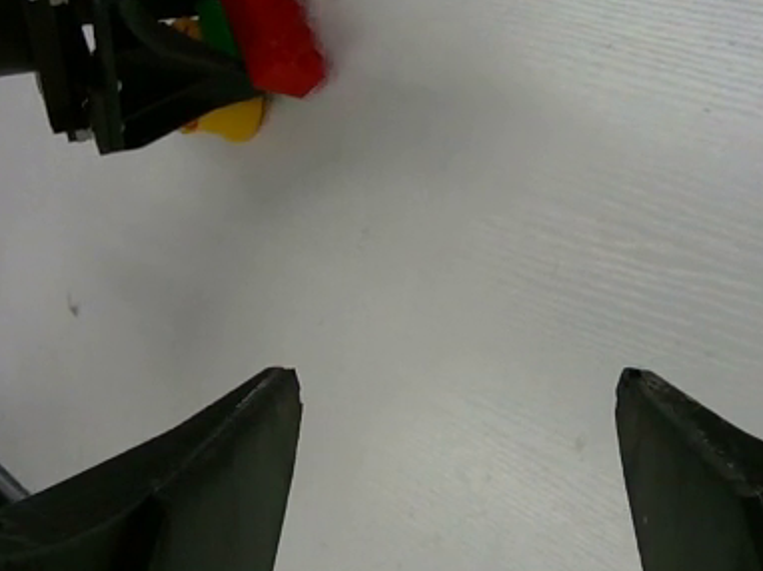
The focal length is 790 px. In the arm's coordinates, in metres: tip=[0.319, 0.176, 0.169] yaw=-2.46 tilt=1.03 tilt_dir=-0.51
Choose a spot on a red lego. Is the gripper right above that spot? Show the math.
Red lego: at (268, 18)
Going straight down, the gripper lands at: (704, 351)
Offset right in the picture ≈ -0.194 m
Offset up in the picture ≈ 0.159 m
Picture right, in the arm's axes = (cos(yaw), sin(yaw)) = (cos(-2.46), sin(-2.46)) = (-0.777, -0.630)
Picture up, in the arm's axes = (-sin(yaw), cos(yaw)) = (0.630, -0.777)
Move = offset right × picture right + offset up × picture up = -0.194 × (-0.777, -0.630) + 0.159 × (0.630, -0.777) = (0.251, -0.001) m
New position = tip + move = (0.319, 0.176) + (0.251, -0.001) = (0.570, 0.175) m
Distance to move = √(0.251² + (-0.001)²) = 0.251 m
Lined up (within 0.02 m)? 0.251 ≥ 0.02, so no
